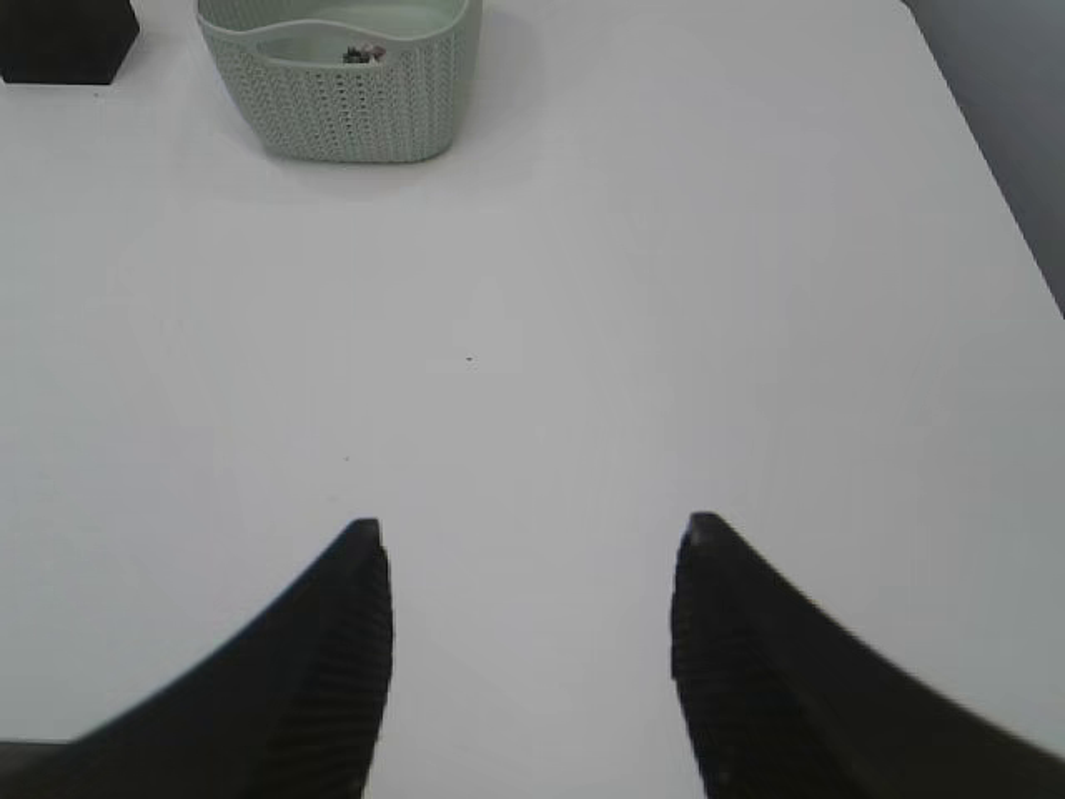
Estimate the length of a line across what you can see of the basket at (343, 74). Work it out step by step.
Physical size ≈ 13.7 cm
Edges: (223, 82), (470, 82)
Size in pixels = 470 - 223 = 247 px
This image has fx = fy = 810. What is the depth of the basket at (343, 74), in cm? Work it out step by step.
Distance = focal length · physical size / size in pixels = 810 · 13.7 / 247 = 44.9 cm
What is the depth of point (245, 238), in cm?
46.3
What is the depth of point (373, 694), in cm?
10.6
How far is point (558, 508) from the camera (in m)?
0.369
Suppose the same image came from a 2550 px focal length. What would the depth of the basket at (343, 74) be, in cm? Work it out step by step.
Distance = focal length · physical size / size in pixels = 2550 · 13.7 / 247 = 141.4 cm
